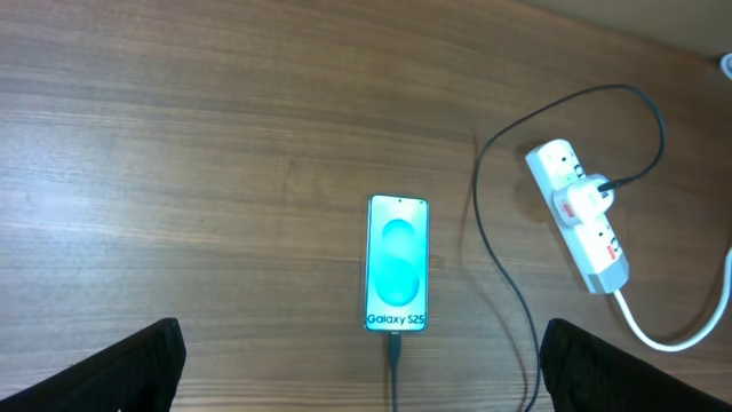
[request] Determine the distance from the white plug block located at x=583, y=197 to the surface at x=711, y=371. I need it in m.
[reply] Approx. 0.354 m.
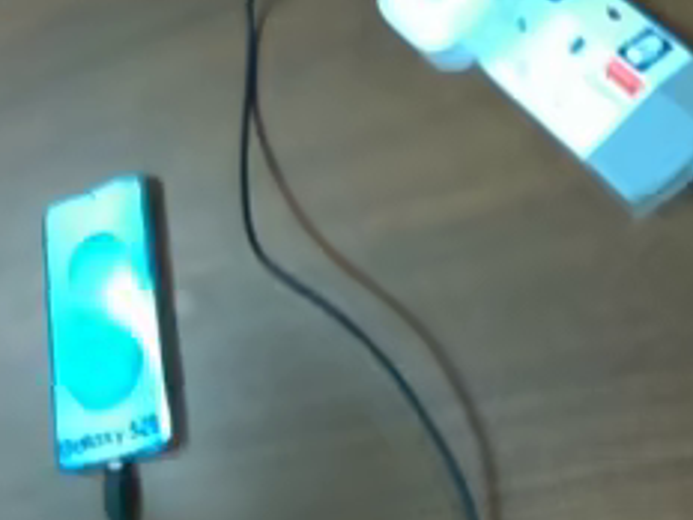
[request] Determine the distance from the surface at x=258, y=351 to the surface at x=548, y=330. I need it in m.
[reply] Approx. 0.143 m.
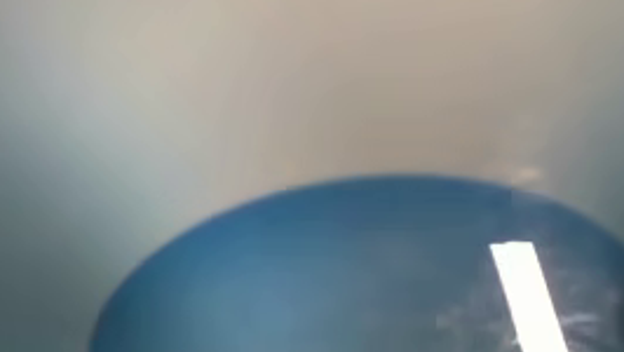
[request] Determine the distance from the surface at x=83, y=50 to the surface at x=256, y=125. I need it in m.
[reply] Approx. 0.017 m.
